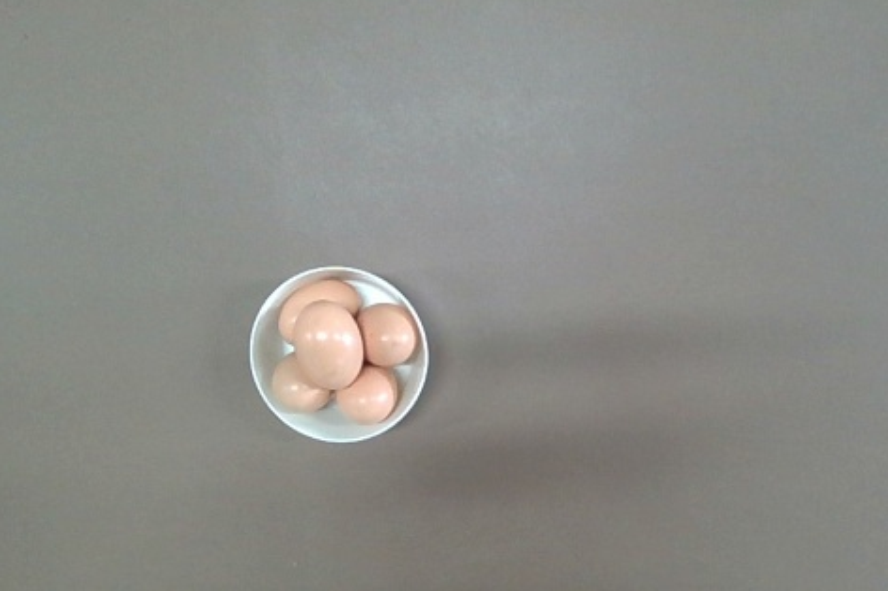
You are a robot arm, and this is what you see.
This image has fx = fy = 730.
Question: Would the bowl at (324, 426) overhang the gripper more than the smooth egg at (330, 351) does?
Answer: Yes

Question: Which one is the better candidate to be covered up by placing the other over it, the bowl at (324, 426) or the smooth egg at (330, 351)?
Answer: The smooth egg

